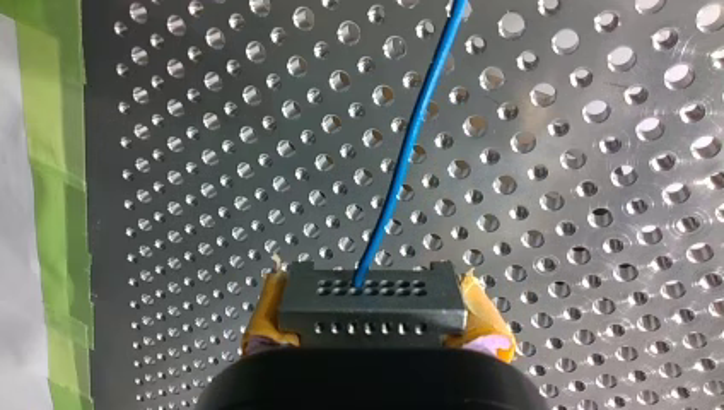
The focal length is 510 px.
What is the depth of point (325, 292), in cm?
11.6
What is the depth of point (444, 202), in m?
0.23
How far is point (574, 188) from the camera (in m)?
0.21
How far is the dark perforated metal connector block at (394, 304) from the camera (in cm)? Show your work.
Physical size ≈ 3.9 cm
Edge pixels: (282, 304), (463, 304)
Size in the image = 463 − 282 = 181 px
Depth = focal length × physical size / size in the image = 510 × 3.9 / 181 = 11.0 cm
